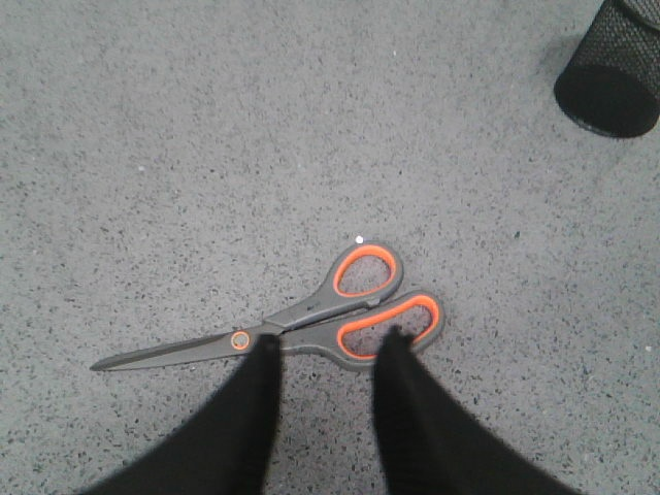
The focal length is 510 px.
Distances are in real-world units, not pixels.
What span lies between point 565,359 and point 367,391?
120 mm

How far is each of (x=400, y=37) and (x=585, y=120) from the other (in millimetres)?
167

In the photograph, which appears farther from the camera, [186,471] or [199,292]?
[199,292]

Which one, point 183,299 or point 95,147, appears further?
point 95,147

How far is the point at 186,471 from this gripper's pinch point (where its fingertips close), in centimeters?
5.5

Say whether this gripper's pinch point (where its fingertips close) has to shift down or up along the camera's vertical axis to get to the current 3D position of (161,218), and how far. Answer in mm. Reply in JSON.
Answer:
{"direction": "up", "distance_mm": 39}

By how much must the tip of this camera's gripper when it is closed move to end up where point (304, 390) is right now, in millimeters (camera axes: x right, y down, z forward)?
(-14, 59, 171)

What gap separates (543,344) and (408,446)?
0.841 feet

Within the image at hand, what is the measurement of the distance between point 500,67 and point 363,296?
252 millimetres

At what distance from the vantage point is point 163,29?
434 millimetres

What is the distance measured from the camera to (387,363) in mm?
100

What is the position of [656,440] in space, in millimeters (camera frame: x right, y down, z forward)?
(180, 118, 283)

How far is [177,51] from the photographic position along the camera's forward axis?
1.382 ft

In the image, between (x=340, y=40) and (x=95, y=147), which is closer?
(x=95, y=147)

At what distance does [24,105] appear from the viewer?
38.0 centimetres

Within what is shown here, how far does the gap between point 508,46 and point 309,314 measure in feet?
1.008

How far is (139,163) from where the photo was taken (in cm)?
36.0

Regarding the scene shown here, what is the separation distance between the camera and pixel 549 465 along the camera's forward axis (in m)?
0.273

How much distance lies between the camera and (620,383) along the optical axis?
11.78 inches

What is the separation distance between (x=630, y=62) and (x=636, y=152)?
0.227 ft

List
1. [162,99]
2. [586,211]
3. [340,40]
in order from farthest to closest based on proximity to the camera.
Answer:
[340,40] > [162,99] > [586,211]

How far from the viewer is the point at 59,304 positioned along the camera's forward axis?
303 mm

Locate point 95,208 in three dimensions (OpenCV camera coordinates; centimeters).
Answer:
(-15.6, -1.2, 33.9)

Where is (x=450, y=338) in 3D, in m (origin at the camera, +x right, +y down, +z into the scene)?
(0.072, 0.067, 0.307)

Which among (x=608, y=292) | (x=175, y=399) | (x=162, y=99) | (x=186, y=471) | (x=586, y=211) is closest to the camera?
(x=186, y=471)

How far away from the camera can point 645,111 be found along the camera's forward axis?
1.293ft

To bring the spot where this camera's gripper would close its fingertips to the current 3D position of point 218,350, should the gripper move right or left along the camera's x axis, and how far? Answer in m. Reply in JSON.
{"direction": "left", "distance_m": 0.063}
